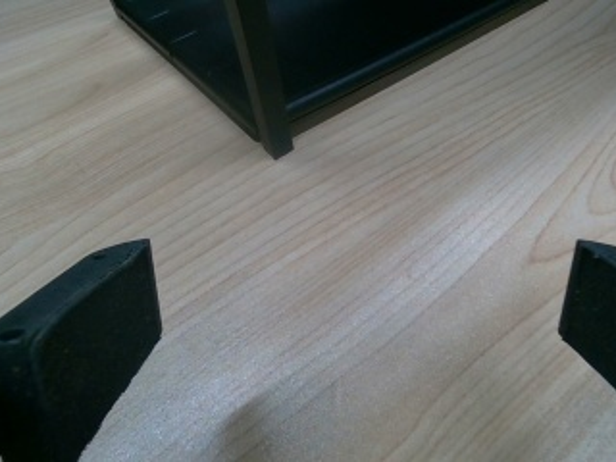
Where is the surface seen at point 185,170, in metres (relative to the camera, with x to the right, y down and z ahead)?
(-0.088, -0.044, 0.304)

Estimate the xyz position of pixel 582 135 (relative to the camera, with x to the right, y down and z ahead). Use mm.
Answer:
(186, -65, 278)

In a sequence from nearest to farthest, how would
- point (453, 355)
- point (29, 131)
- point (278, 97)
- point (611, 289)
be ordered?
point (611, 289) → point (453, 355) → point (278, 97) → point (29, 131)

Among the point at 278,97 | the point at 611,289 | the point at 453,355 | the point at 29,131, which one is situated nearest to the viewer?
the point at 611,289

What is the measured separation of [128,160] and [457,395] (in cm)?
27.5

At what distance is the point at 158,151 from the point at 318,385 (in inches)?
8.72

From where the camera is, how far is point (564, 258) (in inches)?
8.65

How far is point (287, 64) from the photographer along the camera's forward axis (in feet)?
1.099

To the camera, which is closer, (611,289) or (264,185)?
(611,289)

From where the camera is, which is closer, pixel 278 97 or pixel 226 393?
pixel 226 393

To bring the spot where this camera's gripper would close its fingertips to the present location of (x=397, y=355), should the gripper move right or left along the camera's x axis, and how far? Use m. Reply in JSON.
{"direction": "right", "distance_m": 0.031}

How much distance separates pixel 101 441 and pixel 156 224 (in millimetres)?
131

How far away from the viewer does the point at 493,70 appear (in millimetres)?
339

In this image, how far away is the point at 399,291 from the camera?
0.220 meters

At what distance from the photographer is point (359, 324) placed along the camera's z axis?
21.0 centimetres

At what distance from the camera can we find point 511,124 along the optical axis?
0.294 m

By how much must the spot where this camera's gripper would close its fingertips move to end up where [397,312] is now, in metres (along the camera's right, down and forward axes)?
(0.034, 0.034, 0.098)

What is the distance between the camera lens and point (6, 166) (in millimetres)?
334

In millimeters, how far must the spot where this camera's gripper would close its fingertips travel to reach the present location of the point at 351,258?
124

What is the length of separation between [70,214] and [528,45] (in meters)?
0.391

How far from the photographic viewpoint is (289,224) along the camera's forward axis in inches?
10.21

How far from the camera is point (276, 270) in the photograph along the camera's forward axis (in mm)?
238

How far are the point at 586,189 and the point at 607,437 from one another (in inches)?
5.71

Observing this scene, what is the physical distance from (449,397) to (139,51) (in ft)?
1.436

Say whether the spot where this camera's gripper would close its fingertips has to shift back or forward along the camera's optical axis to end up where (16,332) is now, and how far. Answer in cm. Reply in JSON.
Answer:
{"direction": "back", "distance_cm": 5.2}

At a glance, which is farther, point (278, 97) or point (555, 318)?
point (278, 97)

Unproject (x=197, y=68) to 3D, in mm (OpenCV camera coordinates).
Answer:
(-95, -141, 362)
